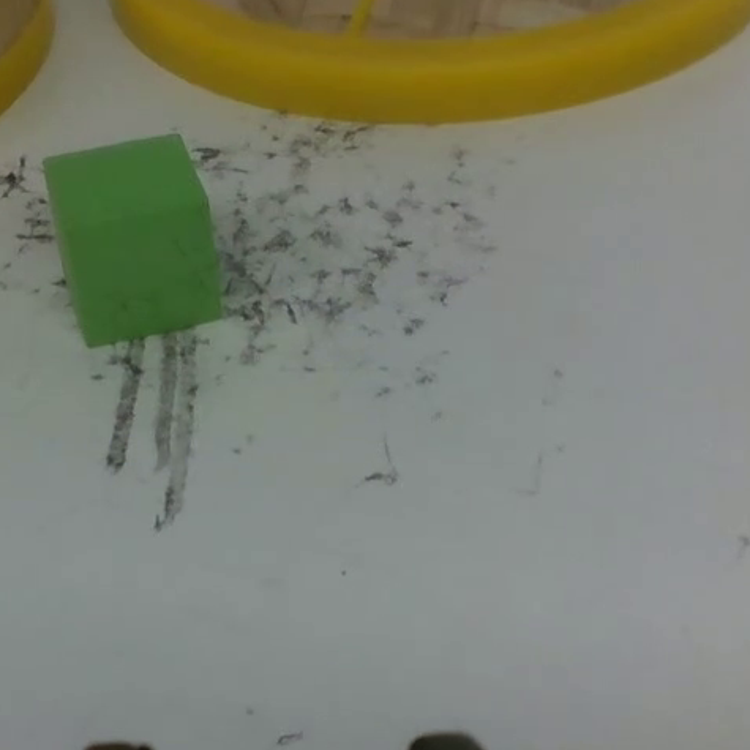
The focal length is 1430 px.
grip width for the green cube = 36 mm
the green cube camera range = 335 mm
